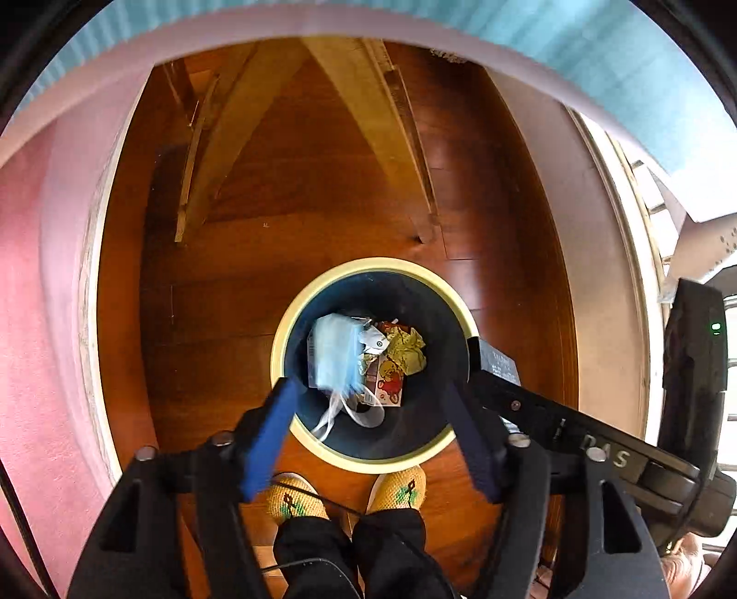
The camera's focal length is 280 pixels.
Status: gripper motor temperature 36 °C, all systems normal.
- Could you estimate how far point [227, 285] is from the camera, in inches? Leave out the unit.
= 18.9
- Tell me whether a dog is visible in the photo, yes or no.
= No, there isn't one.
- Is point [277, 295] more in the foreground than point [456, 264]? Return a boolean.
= true
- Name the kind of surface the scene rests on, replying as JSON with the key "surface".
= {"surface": "wooden floor"}
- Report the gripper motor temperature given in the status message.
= 36 °C
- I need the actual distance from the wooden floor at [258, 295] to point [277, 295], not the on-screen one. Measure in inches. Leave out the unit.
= 1.4
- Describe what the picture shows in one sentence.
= A gripper is held above a round bin with a pale rim and dark inside, containing a blue face mask and crumpled scraps, while a person in yellow slippers stands beside it on a reddish-brown wooden floor.
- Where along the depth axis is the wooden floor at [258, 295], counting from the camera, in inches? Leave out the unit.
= 19.4
